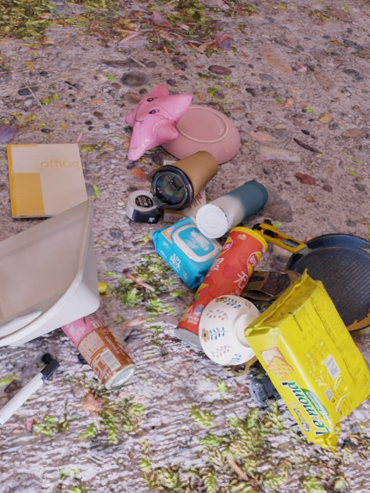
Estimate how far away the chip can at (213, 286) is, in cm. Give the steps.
Edges: (255, 230), (189, 344)
Real size across the line of sight ≈ 22.4 cm
Apparent size = sqrt((255 - 189)^2 + (344 - 230)^2) = 132 px
Focal length ≈ 630 px
Depth = focal length * real size / apparent size = 630 * 22.4 / 132 = 106.9 cm
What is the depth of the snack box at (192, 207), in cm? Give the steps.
Edges: (163, 221), (206, 193)
Real size across the line of sight ≈ 10.6 cm
Apparent size = sqrt((206 - 163)^2 + (221 - 193)^2) = 51 px
Depth = focal length * real size / apparent size = 630 * 10.6 / 51 = 130.9 cm
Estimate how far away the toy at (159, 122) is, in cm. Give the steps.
Edges: (165, 84), (134, 161)
Real size across the line of sight ≈ 17.5 cm
Apparent size = sqrt((165 - 134)^2 + (161 - 84)^2) = 83 px
Depth = focal length * real size / apparent size = 630 * 17.5 / 83 = 132.8 cm
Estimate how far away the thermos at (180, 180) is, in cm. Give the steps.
Edges: (210, 153), (164, 208)
Real size across the line of sight ≈ 14.0 cm
Apparent size = sqrt((210 - 164)^2 + (208 - 153)^2) = 72 px
Depth = focal length * real size / apparent size = 630 * 14.0 / 72 = 122.5 cm
